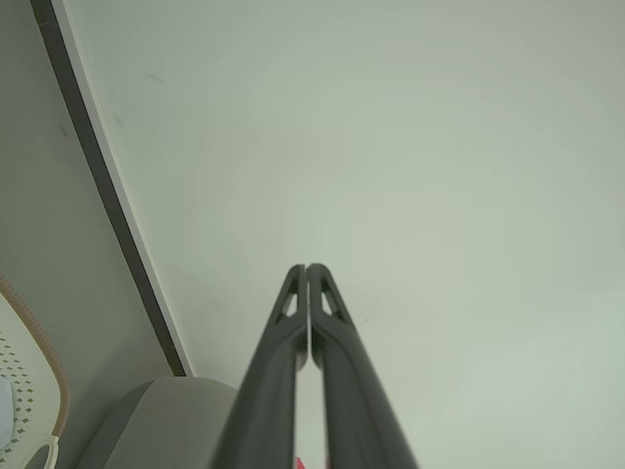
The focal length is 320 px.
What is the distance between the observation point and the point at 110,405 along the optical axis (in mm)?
670

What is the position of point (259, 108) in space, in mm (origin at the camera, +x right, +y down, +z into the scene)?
(-101, -240, 611)

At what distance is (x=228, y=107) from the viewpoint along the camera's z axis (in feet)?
2.006

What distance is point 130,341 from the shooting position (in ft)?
2.475

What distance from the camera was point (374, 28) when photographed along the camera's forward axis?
0.553m

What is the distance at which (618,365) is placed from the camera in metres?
0.875

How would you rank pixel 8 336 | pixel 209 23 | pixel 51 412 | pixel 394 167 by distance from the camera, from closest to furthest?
pixel 8 336
pixel 51 412
pixel 209 23
pixel 394 167

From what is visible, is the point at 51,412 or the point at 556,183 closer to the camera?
the point at 51,412

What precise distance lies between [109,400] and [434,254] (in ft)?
2.650

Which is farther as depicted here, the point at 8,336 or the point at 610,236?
the point at 610,236

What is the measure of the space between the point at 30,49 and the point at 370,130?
627 mm

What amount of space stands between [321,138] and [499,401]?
93.9 cm

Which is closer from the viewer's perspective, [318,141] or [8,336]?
[8,336]

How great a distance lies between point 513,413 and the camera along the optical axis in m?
0.966

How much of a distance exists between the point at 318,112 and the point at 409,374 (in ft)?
2.457

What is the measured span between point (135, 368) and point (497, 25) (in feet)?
3.451

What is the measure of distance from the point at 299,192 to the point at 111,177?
0.405 m

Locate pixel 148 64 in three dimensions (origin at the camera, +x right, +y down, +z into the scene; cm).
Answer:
(-30.4, -31.6, 58.1)

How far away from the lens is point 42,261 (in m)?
0.534

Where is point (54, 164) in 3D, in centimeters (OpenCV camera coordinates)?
(-48.6, -13.3, 57.3)

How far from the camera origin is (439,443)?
1.041 metres

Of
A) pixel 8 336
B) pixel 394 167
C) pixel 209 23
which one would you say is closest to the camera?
pixel 8 336

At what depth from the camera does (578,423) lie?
98.3 cm
